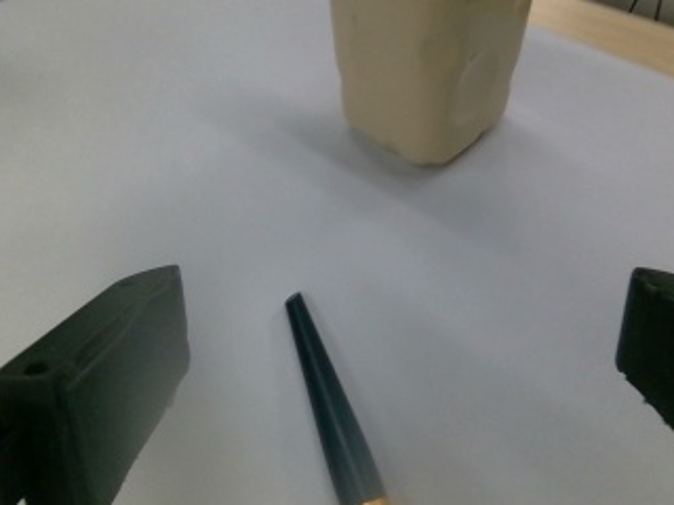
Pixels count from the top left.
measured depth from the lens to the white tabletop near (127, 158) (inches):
12
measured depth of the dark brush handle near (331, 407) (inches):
7
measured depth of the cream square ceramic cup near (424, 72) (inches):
8
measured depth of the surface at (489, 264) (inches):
9
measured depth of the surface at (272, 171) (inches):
11
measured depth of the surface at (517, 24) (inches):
8
